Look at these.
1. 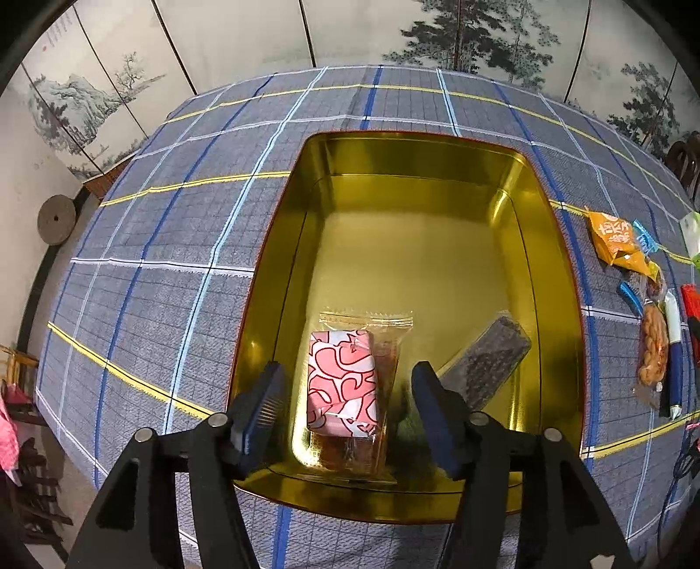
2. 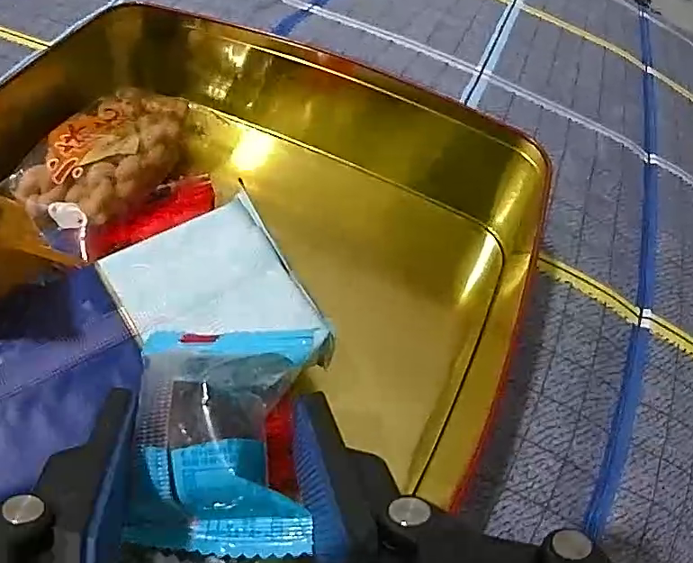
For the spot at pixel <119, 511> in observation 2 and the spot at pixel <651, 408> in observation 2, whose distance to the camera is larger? The spot at pixel <651, 408> in observation 2
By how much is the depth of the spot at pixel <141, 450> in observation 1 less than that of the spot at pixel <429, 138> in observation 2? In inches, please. 5.4 inches
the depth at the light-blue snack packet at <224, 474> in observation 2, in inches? 3.8 inches
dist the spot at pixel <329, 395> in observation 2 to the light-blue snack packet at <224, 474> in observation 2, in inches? 2.8 inches
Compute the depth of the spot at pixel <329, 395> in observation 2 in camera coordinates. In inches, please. 6.6 inches
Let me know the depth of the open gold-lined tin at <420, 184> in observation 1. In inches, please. 8.2 inches
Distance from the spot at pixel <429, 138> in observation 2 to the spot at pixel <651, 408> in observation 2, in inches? 5.1 inches
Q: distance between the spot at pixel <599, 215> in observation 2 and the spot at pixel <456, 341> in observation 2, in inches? 4.1 inches
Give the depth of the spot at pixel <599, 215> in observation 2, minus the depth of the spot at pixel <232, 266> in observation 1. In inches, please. 1.3 inches
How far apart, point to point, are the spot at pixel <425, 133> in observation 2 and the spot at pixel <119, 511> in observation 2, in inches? 6.1 inches
